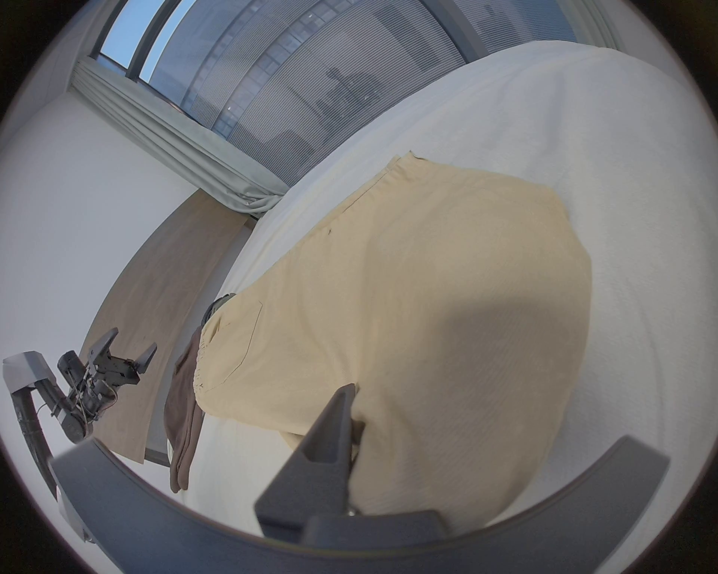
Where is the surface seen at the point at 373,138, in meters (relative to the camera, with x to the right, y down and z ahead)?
(0.041, -0.386, 0.424)

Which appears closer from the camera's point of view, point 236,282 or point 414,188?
point 414,188

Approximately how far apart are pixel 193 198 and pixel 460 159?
1378 millimetres

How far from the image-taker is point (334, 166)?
50.9 cm

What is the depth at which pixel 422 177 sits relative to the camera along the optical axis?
0.16 m

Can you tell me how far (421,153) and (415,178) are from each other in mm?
88

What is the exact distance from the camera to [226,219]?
1024 millimetres

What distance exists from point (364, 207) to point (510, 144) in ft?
0.50

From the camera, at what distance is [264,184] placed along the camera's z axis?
1.02 metres

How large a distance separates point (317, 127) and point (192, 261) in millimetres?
992

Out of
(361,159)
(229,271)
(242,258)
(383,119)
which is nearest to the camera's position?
(361,159)

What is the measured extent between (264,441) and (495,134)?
36.6 centimetres

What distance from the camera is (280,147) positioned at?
962 mm

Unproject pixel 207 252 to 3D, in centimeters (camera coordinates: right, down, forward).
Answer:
(-82.0, -19.6, 88.8)

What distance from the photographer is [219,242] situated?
3.140 ft

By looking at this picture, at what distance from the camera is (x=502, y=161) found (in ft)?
0.37

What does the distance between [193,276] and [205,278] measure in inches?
2.64

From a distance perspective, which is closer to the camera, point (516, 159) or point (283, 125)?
point (516, 159)

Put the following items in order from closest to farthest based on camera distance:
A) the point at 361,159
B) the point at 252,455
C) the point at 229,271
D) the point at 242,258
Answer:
the point at 252,455
the point at 361,159
the point at 242,258
the point at 229,271

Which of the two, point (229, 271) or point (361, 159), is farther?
point (229, 271)

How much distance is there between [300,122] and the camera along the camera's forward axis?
0.86 meters

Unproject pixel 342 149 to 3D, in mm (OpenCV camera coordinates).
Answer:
(-59, -539, 657)

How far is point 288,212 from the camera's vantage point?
1.937ft
